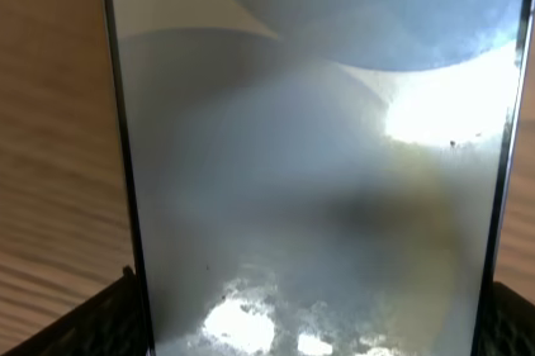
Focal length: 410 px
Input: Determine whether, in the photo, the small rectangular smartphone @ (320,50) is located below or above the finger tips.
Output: above
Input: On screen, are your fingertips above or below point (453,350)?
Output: above
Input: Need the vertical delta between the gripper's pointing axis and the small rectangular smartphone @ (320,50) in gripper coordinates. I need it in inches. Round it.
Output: 2 inches up
